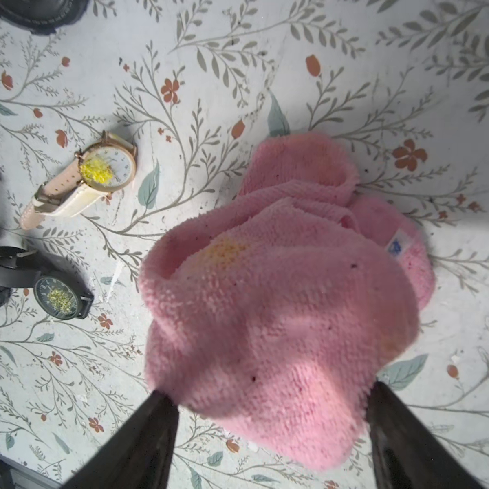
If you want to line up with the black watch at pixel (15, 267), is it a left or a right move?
left
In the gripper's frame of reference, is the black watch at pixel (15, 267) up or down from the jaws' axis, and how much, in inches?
1.0 inches down
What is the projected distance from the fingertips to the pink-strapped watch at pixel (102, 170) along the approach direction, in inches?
4.2 inches
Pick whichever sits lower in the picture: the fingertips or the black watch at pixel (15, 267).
the fingertips
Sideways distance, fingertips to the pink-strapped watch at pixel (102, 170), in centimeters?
10.9 centimeters left
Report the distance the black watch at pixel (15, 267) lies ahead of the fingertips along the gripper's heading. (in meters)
0.117 meters
